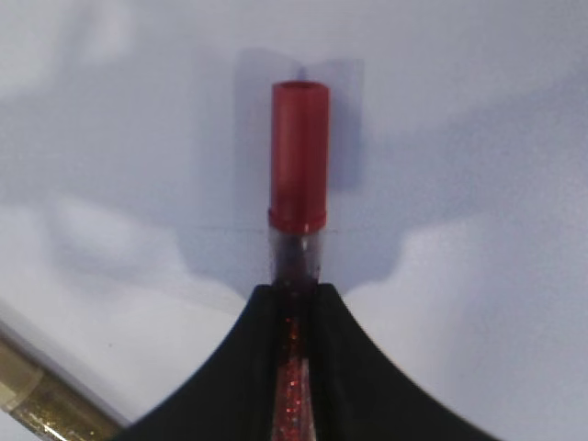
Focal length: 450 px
Input: The spot at pixel 569,301 and the red glitter glue tube located at 299,156: which one is nearer to the camera?
Output: The red glitter glue tube located at 299,156
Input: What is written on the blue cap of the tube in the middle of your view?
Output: The cap is red, not blue, and no writing is visible on it.
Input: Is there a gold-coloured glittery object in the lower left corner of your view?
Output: Yes, part of one.
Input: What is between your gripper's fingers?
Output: A red glittery tube.
